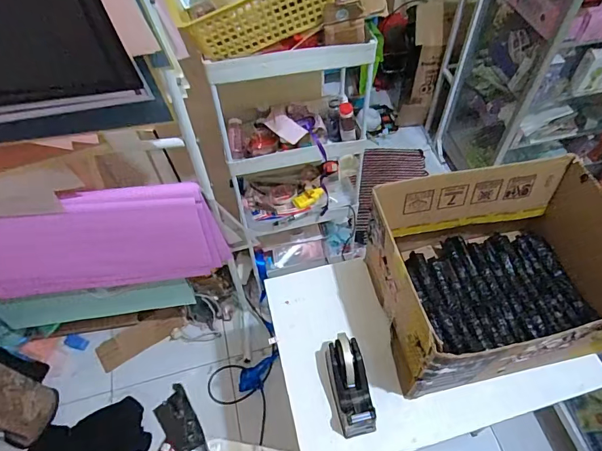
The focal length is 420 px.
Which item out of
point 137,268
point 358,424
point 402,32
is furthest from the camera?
point 402,32

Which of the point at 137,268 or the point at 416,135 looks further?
the point at 416,135

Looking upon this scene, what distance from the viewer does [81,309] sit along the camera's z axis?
1490mm

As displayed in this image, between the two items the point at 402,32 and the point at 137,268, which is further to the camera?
the point at 402,32

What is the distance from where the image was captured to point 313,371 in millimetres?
801

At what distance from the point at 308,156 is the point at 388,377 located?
1.780 feet

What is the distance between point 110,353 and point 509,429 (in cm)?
137.5

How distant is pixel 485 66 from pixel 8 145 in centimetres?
151.1

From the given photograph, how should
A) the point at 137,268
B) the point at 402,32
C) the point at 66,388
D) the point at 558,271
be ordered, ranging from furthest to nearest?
the point at 402,32 → the point at 66,388 → the point at 137,268 → the point at 558,271

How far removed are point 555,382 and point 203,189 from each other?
83.1 cm

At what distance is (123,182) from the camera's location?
1.261m

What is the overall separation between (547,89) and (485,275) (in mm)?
847

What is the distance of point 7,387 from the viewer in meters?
1.287

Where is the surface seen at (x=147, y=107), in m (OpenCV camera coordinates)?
(-0.251, -0.196, 0.726)

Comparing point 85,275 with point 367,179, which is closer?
point 85,275

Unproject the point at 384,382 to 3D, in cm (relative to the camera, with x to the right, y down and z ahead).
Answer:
(16.0, 30.0, 79.7)

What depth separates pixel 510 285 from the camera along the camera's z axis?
823mm

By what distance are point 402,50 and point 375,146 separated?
492 mm

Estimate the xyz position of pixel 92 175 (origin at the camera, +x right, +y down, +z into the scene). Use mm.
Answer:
(-434, -104, 928)

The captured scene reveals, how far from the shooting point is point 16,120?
2.490ft

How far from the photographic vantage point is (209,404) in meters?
1.437

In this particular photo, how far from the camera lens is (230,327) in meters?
1.587

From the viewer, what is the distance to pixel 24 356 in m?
1.487
